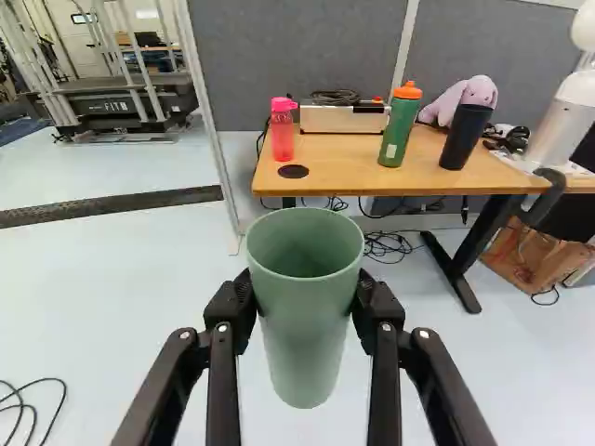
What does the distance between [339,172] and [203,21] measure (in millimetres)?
783

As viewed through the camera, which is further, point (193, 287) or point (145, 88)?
point (145, 88)

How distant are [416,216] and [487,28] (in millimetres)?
911

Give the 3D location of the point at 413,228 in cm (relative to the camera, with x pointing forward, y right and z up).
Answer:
(146.8, 71.2, 2.6)

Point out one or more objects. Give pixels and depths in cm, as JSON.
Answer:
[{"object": "dark exercise machine", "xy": [115, 106], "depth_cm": 242.8}, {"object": "green bottle", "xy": [399, 131], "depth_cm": 59.4}, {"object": "plush toy", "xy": [474, 91], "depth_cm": 77.8}, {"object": "green cup", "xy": [305, 345], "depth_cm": 14.3}, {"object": "pink bottle", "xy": [282, 135], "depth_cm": 63.4}, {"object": "black cup", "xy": [465, 135], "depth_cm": 58.8}]

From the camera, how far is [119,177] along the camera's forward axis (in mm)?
2004

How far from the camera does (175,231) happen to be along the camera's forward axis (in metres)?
1.438

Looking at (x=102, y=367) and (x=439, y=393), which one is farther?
(x=102, y=367)

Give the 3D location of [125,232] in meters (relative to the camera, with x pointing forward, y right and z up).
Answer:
(1.430, -1.173, -0.005)

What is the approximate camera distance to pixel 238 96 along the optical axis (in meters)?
0.960

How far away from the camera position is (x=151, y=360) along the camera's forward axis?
0.855 meters

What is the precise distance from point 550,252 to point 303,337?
1440mm

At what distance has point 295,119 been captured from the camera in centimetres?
95.9

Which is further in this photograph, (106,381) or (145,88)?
(145,88)

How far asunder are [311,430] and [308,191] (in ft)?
2.440

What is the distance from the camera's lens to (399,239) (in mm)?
1421

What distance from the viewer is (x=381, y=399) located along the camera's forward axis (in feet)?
0.288

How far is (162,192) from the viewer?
180.0cm
